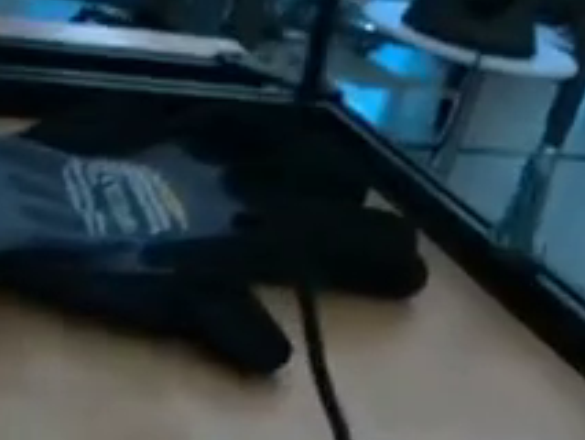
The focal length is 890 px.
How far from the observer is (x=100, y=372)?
273 mm

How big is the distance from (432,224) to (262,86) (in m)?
0.152

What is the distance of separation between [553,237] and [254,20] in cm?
105.3

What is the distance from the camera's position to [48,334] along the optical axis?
28.4 centimetres

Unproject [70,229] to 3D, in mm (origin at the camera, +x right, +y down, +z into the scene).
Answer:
(-78, 3, 306)

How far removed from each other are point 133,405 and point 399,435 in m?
0.087

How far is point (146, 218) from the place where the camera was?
1.083ft

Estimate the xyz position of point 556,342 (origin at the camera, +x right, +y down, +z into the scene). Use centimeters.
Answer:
(10.5, 5.0, 36.8)

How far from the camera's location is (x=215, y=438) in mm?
259

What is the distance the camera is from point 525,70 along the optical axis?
159.7 cm

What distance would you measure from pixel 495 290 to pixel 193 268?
0.148 m

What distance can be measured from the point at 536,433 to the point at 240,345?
10.8cm

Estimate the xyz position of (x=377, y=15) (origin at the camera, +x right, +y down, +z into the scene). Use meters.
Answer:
(0.149, -0.366, 1.707)

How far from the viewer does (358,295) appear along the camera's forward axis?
0.366m

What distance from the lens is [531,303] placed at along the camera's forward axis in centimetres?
38.1

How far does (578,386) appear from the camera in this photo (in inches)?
13.66

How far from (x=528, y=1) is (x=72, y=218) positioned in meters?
1.464

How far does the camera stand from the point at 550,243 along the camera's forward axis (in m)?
2.604
